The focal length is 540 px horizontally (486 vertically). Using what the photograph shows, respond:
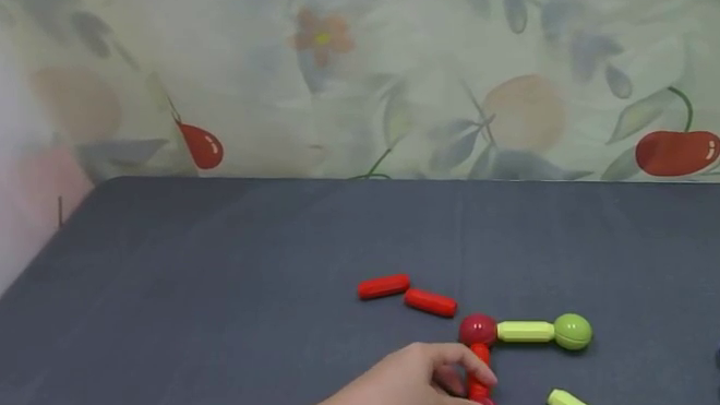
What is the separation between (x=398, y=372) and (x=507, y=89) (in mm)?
390

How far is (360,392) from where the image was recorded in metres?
0.38

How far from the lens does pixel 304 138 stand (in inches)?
28.09

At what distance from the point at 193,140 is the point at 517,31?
0.43 m

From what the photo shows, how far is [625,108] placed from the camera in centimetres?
58.3

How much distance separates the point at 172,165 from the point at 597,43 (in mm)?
623

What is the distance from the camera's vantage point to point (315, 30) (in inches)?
23.75

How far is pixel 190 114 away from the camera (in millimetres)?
691

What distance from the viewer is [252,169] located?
743 mm

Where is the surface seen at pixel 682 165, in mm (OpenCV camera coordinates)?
(399, -50, 625)

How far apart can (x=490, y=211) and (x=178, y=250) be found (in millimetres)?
362

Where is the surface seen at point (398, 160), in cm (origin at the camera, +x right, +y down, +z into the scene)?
(5.2, -6.2, 72.0)

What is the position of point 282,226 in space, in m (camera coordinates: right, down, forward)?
(-0.089, 0.030, 0.664)

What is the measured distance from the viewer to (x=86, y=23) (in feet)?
2.25

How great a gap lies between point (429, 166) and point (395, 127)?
0.253 ft

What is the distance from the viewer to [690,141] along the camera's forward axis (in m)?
0.60

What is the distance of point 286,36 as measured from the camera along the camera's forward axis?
607 millimetres
